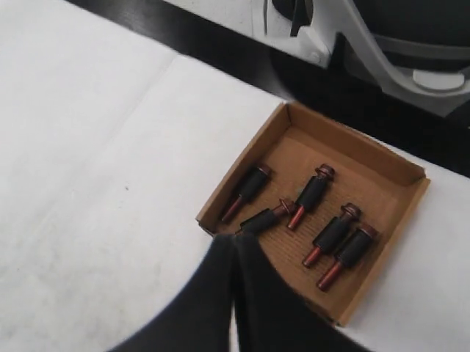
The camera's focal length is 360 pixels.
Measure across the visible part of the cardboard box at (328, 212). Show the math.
Physical size ≈ 15.6 cm
Opposite edges: (241, 154), (388, 253)
Size in pixels = √((388 - 241)² + (253 - 154)²) = 177 px
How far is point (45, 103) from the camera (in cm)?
46.3
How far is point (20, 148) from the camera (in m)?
0.443
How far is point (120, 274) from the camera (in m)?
0.368
